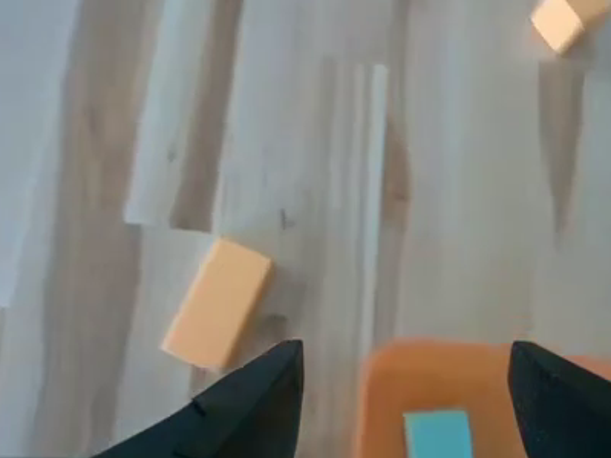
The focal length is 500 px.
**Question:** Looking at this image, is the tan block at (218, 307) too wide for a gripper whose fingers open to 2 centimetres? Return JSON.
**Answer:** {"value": true}

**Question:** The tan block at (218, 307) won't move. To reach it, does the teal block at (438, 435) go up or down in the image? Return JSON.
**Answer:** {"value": "up"}

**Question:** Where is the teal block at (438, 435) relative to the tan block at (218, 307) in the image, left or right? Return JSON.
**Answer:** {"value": "right"}

